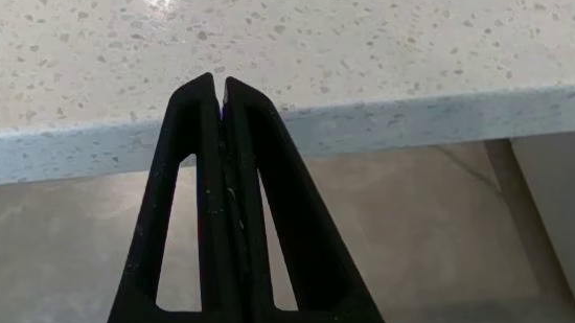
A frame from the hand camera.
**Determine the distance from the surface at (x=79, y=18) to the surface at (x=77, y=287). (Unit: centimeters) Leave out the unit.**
88

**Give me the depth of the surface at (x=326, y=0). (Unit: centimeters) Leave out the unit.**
29

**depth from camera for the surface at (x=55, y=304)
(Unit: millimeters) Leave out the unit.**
1047

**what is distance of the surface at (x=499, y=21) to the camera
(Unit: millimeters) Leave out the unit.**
295

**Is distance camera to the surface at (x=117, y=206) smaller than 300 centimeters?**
Yes

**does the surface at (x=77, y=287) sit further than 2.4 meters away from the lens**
No

